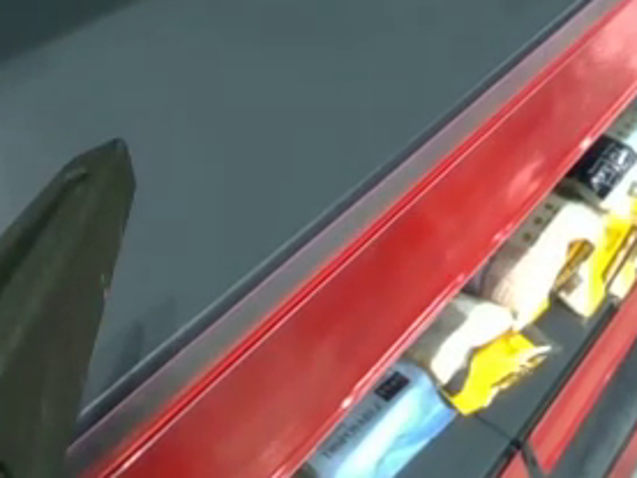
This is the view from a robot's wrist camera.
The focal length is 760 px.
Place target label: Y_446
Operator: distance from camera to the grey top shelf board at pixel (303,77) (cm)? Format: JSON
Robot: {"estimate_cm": 26}
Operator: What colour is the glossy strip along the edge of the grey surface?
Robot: The strip is red.
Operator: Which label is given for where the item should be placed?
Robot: The item should go to Y_446.
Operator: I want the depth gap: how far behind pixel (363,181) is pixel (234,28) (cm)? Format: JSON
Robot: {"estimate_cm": 7}
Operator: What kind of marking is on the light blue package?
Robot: Printed dark lettering
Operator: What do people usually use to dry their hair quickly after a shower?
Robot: A hair dryer
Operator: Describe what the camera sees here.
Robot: A dark grey flat surface with a glossy red edge runs diagonally across the view. Below the edge, several soft-looking packages in white, yellow and light blue sit on a dark shelf. A dark, pointed gripper finger reaches in from the left.
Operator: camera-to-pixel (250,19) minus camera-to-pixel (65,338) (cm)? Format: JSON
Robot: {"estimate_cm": 19}
